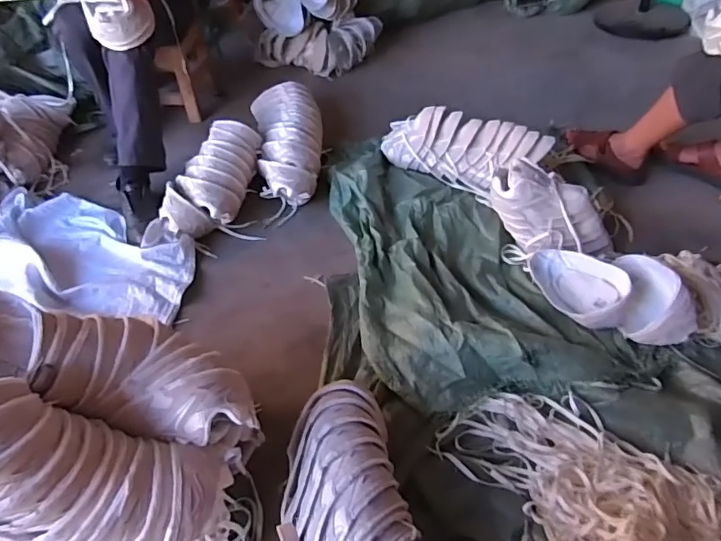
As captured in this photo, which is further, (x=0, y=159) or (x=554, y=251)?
(x=0, y=159)

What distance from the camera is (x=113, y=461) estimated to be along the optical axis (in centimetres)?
65.8

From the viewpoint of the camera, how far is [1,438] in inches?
22.52

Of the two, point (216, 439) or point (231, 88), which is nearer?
point (216, 439)

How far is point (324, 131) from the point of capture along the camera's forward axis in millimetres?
1725

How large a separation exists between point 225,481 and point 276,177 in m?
0.90

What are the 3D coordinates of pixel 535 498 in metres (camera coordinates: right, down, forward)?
(0.292, 0.380, 0.863)

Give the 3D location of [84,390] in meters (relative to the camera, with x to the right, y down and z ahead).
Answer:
(-0.381, 0.166, 0.710)

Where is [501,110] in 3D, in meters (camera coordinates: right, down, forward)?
(0.576, -0.654, 2.112)

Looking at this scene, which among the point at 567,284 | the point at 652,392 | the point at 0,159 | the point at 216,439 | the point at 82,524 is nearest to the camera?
the point at 82,524

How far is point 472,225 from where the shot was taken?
1380 mm

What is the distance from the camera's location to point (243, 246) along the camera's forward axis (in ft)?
4.45

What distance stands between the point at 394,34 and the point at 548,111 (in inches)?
32.16

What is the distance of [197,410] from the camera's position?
0.72m

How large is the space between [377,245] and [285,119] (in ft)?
1.81

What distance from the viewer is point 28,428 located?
1.977ft

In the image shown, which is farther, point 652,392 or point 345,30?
point 345,30

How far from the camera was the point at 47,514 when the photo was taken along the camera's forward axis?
601mm

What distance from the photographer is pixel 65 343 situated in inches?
28.05

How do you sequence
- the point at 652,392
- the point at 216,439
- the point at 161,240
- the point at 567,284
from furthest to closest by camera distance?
the point at 161,240 → the point at 567,284 → the point at 652,392 → the point at 216,439

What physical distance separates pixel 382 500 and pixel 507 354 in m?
0.40

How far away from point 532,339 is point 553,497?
29.8 centimetres

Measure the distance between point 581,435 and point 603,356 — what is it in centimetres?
17.7
